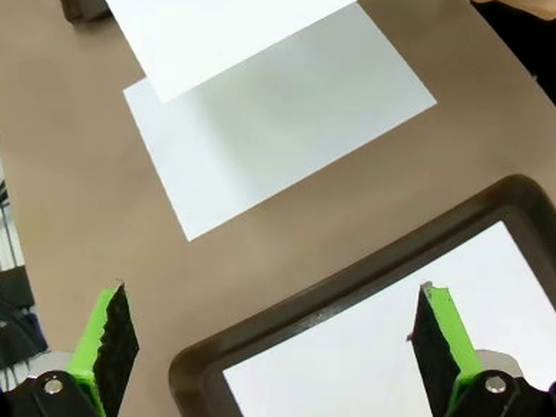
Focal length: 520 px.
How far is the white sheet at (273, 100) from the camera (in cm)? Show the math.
Actual size: about 25.7 cm
Edges: (154, 166), (385, 39)
Apparent size = sqrt((385 - 154)^2 + (166 - 39)^2) = 264 px
Depth = focal length * actual size / apparent size = 520 * 25.7 / 264 = 50.6 cm
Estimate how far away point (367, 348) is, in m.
0.39
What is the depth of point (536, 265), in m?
0.38
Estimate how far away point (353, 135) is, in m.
0.46
